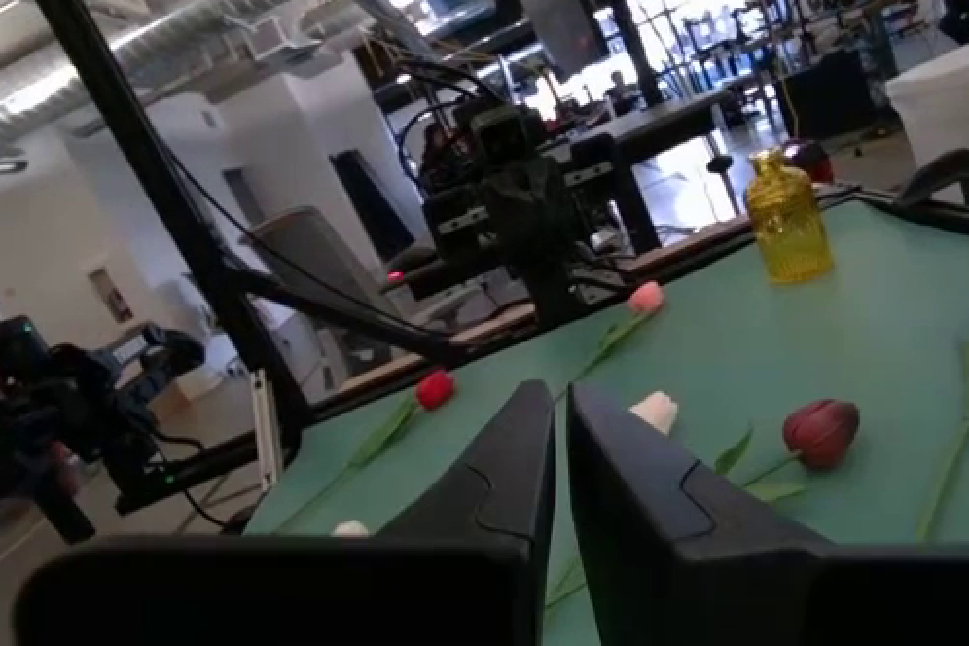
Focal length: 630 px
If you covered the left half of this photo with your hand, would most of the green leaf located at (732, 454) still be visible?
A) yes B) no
A)

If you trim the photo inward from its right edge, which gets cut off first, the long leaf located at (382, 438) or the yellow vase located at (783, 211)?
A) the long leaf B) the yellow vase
B)

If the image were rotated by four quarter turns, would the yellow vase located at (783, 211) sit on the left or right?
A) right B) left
A)

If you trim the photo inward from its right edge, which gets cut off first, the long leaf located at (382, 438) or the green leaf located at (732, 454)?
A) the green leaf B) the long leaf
A)

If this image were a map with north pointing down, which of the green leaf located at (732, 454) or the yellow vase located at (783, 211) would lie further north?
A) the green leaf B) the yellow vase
A)

